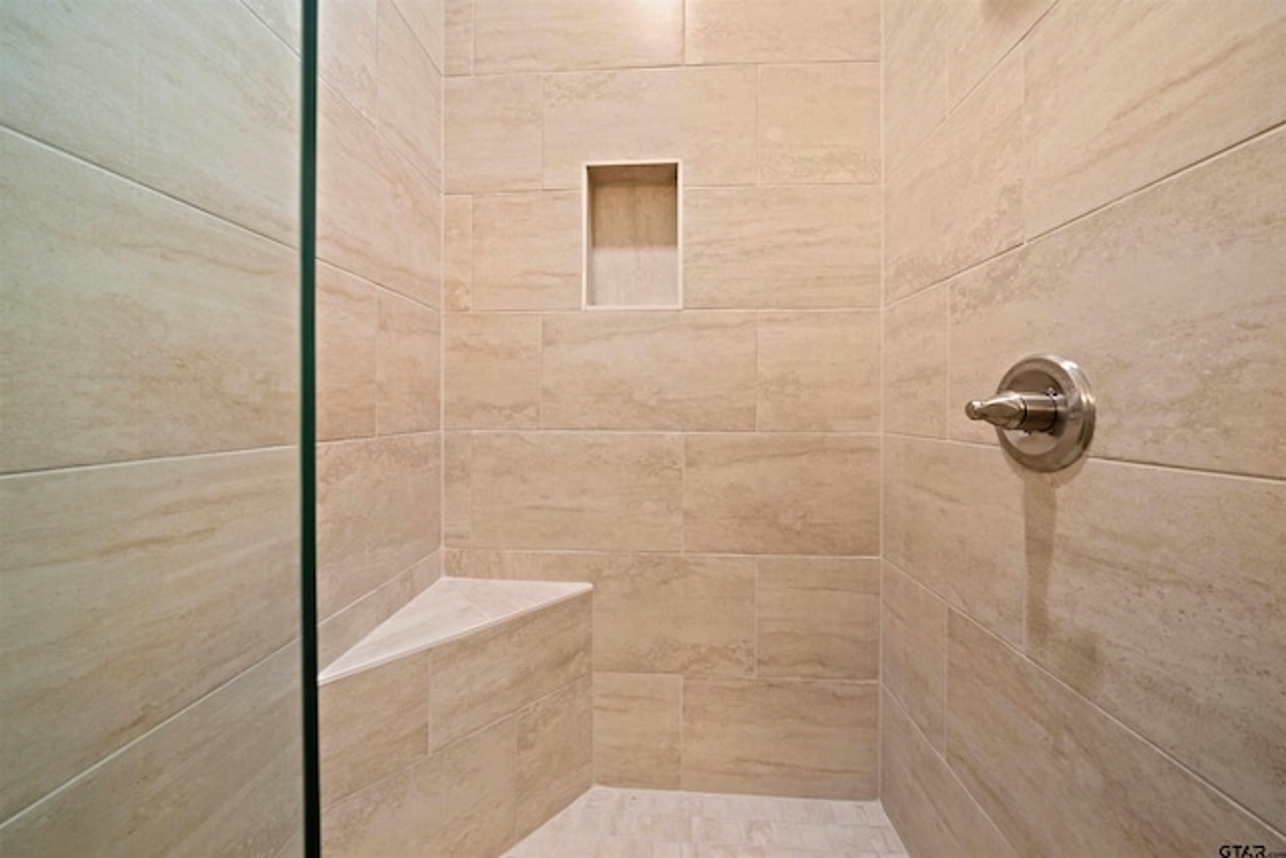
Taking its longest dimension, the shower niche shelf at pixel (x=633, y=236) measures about 35.9 cm.
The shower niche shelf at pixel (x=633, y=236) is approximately 23.4 cm in width.
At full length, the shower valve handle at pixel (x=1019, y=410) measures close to 13.2 cm.
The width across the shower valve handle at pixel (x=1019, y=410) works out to 5.0 cm.
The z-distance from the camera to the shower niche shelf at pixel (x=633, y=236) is 155.3 cm.
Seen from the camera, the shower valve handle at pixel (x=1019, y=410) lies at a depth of 81.6 cm.
